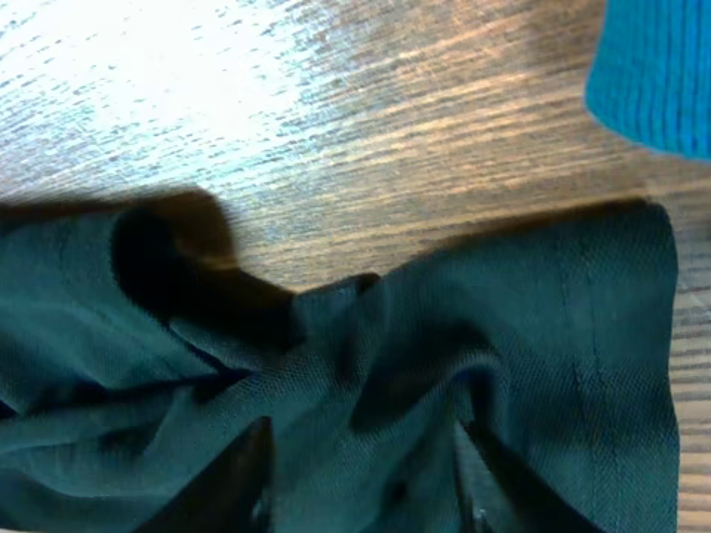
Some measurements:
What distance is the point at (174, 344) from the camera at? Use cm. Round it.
about 13 cm
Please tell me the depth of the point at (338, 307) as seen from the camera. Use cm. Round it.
about 12 cm
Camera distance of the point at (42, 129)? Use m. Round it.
about 0.13 m
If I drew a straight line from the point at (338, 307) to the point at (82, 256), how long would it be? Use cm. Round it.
about 6 cm
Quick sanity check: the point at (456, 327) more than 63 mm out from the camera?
yes
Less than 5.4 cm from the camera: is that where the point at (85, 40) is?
no
